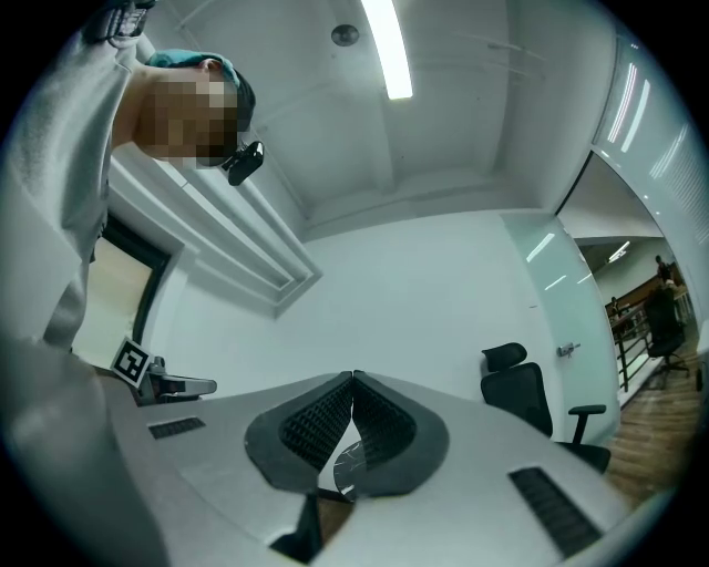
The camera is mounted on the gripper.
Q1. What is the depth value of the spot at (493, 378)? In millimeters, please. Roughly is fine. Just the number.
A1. 754

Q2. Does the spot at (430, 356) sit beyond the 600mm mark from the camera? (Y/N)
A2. Y

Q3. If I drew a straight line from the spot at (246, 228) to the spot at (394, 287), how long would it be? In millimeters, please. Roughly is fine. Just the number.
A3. 1213

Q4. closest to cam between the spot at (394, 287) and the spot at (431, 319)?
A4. spot at (431, 319)

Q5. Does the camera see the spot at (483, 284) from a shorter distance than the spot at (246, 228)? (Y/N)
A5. N

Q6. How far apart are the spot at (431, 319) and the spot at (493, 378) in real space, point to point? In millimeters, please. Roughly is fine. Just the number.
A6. 581

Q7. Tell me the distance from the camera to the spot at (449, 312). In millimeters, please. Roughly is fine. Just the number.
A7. 1166

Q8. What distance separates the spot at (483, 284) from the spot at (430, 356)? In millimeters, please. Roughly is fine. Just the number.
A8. 731

